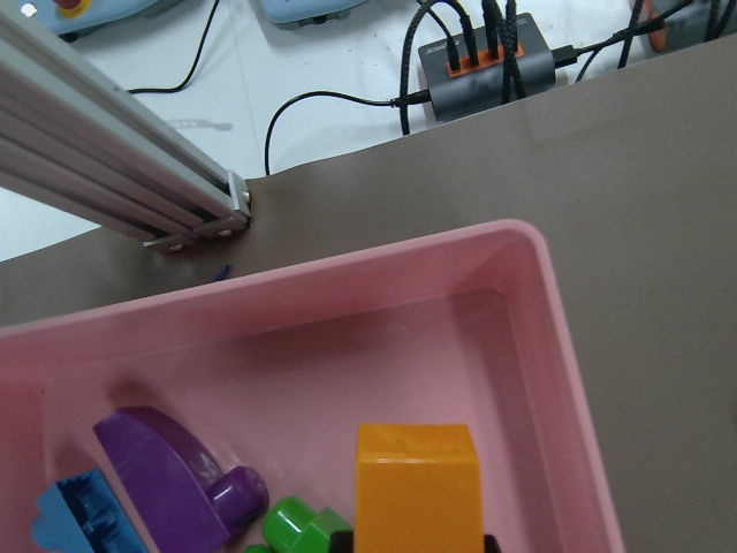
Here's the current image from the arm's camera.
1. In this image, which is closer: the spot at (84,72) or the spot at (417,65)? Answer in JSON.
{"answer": "spot at (84,72)"}
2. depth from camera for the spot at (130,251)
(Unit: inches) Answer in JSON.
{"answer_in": 13.8}
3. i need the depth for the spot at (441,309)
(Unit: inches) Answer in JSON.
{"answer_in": 12.1}
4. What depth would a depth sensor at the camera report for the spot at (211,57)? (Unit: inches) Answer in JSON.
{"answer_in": 19.6}
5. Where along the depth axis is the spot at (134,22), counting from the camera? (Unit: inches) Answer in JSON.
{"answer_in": 20.5}
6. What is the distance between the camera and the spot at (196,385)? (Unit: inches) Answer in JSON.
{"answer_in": 12.9}
